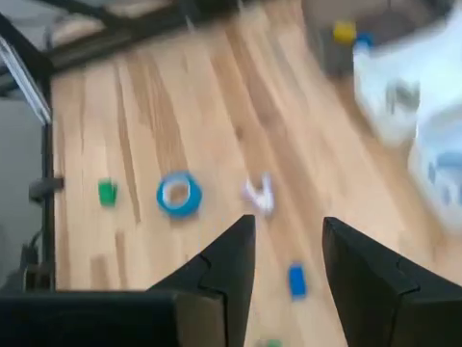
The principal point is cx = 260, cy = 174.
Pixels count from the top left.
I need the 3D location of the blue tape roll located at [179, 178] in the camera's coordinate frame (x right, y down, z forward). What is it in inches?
-4.7, 0.3, 18.2
